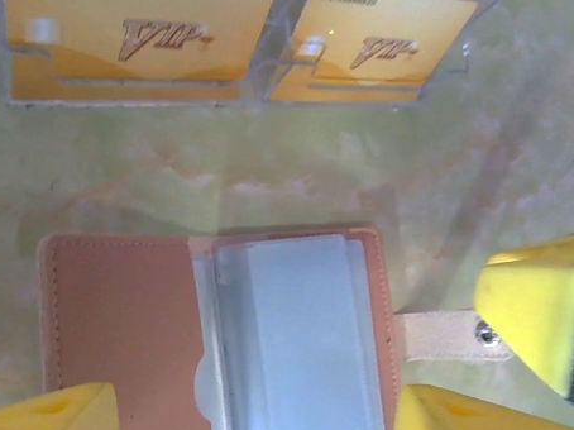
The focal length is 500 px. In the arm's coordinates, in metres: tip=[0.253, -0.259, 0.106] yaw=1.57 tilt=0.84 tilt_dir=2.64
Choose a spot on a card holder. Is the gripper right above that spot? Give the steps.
Card holder: pixel (225, 374)
Where the gripper would land: (135, 351)
Offset right in the picture: about 0.036 m
Offset up in the picture: about -0.010 m
Picture right, in the arm's axes = (cos(yaw), sin(yaw)) = (cos(1.57), sin(1.57)) = (0.001, 1.000)
Picture up, in the arm's axes = (-sin(yaw), cos(yaw)) = (-1.000, 0.001)
Move = offset right * picture right + offset up * picture up = 0.036 * (0.001, 1.000) + (-0.010) * (-1.000, 0.001) = (0.010, 0.036) m
Target = tip + move = (0.253, -0.259) + (0.010, 0.036) = (0.263, -0.223) m
Length of the move = sqrt(0.010^2 + 0.036^2) = 0.037 m
Lined up (within 0.02 m)? 0.037 >= 0.02, so no
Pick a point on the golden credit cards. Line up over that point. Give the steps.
Golden credit cards: pixel (137, 14)
Where the gripper would land: (135, 351)
Offset right in the picture: about -0.015 m
Offset up in the picture: about 0.107 m
Picture right, in the arm's axes = (cos(yaw), sin(yaw)) = (cos(1.57), sin(1.57)) = (0.001, 1.000)
Picture up, in the arm's axes = (-sin(yaw), cos(yaw)) = (-1.000, 0.001)
Move = offset right * picture right + offset up * picture up = -0.015 * (0.001, 1.000) + 0.107 * (-1.000, 0.001) = (-0.107, -0.015) m
Target = tip + move = (0.253, -0.259) + (-0.107, -0.015) = (0.146, -0.274) m
Length of the move = sqrt((-0.107)^2 + (-0.015)^2) = 0.108 m
Lined up already (within 0.02 m)? 0.108 >= 0.02, so no
